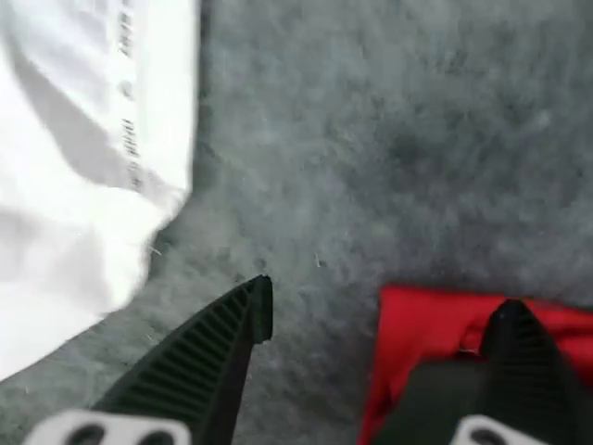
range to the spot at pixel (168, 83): 14.6cm
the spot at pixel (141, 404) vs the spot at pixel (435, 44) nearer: the spot at pixel (141, 404)
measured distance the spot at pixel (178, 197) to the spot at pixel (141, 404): 9.8cm
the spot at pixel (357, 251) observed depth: 17.4cm
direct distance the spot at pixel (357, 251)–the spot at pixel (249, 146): 6.1cm
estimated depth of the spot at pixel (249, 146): 15.6cm
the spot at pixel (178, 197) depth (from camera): 16.5cm
